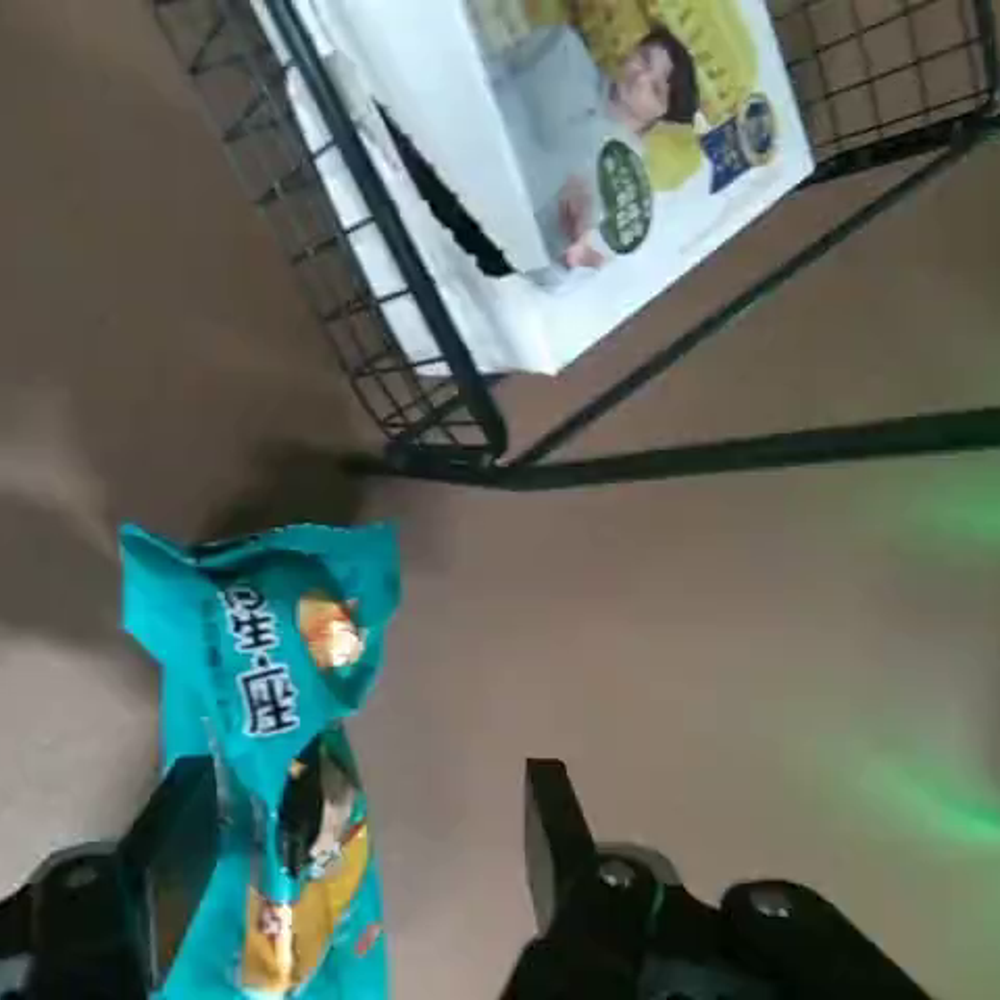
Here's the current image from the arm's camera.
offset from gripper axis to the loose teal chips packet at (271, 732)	14 millimeters to the left; 23 millimeters up.
